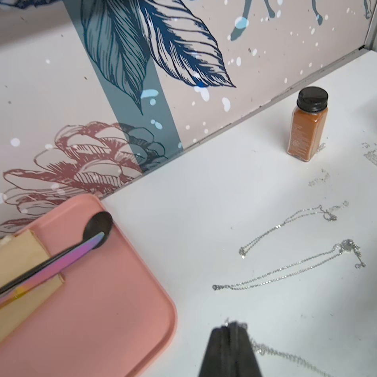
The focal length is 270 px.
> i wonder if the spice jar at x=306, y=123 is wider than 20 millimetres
yes
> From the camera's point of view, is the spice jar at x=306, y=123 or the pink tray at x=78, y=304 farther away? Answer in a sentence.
The spice jar sits farther back.
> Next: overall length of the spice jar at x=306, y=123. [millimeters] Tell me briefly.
Around 109 millimetres long.
